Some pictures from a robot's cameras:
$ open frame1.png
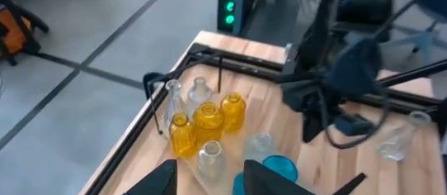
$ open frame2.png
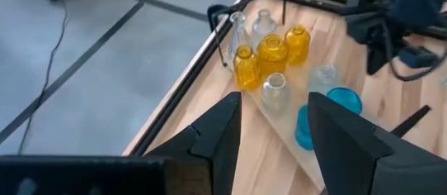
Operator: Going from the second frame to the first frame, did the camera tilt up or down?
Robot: up
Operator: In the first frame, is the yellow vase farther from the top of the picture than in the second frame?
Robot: yes
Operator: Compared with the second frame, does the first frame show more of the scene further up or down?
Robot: up
